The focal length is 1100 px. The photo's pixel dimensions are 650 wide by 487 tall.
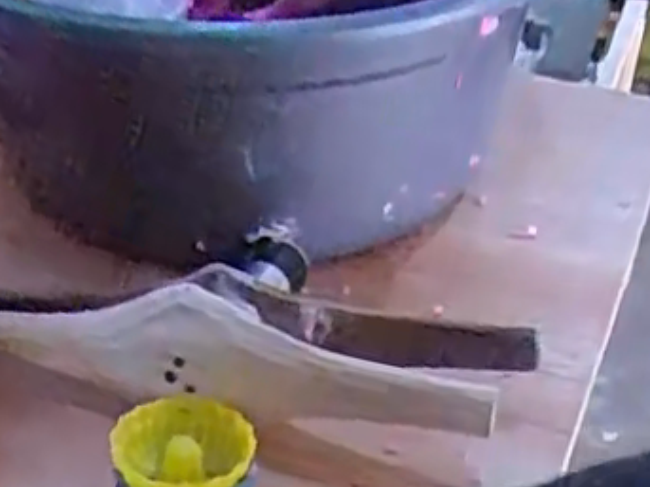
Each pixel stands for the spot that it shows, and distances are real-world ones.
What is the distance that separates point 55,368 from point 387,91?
22.6cm

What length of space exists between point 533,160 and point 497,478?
26.4 cm

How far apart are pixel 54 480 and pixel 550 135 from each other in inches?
15.92

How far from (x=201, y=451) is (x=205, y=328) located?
0.06 meters

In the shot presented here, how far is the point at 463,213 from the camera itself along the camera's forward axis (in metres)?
0.72

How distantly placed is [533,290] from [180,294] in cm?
25.2

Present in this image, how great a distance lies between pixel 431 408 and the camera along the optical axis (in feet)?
1.58

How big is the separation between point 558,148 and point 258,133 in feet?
0.79

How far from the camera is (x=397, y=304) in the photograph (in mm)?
651

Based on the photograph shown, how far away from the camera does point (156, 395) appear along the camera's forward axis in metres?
0.52

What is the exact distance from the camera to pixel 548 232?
70.1 centimetres

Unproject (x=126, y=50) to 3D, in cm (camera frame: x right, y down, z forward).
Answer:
(-9.8, -9.3, 54.1)

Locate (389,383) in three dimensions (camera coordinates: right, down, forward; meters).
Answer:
(0.028, 0.062, 0.482)

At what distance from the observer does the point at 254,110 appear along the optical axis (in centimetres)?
57.0

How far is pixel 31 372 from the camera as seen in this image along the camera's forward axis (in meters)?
0.54

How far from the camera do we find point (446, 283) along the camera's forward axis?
66.6cm

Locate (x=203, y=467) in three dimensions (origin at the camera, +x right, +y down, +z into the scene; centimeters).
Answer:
(-5.4, 9.9, 47.5)

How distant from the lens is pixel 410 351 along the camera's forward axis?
52.7 cm
